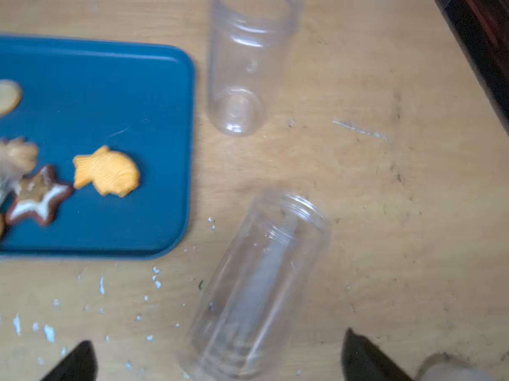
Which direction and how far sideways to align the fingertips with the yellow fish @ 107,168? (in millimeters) left by 97mm
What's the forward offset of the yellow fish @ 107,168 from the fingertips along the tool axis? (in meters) 0.163m
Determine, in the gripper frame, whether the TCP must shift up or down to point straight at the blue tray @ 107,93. up
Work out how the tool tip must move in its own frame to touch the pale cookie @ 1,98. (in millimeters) left by 214mm, up by 43mm and forward by 220mm
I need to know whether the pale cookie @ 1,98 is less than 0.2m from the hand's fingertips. no
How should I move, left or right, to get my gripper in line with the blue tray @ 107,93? left
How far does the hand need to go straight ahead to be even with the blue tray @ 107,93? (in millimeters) 242mm
